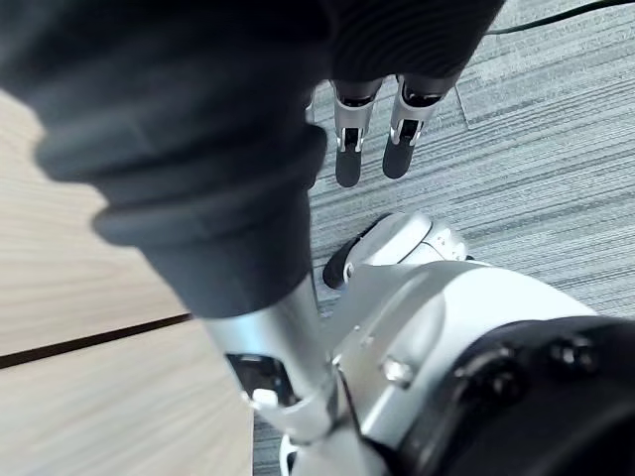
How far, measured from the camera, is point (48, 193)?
37.6cm

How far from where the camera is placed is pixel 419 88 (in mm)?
127

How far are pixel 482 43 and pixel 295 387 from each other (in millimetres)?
713

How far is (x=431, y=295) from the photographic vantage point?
9.3 centimetres

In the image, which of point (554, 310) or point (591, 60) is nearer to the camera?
point (554, 310)

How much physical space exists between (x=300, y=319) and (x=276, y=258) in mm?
18

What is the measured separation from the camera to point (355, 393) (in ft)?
0.317

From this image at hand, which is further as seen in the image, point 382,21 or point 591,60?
point 591,60

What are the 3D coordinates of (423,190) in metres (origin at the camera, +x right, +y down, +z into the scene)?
(0.217, -0.110, 0.570)

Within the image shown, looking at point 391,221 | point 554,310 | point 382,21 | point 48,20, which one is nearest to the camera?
point 48,20

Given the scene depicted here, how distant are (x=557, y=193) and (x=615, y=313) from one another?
0.719ft

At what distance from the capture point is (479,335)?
0.284ft

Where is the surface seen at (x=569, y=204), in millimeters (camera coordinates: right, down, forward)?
(447, -76, 514)

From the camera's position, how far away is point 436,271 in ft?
0.344

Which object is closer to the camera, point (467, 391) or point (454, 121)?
point (467, 391)

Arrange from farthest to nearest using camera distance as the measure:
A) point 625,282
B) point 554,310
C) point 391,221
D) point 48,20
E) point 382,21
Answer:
point 625,282 > point 391,221 > point 554,310 > point 382,21 > point 48,20

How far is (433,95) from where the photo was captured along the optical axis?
0.437ft

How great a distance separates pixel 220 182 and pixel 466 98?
654mm

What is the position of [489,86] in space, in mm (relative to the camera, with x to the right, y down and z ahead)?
(332, -297, 550)

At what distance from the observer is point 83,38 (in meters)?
0.037

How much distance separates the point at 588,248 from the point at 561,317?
586 mm

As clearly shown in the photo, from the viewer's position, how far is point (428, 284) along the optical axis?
0.100 metres

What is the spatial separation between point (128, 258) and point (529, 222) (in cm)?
66.5
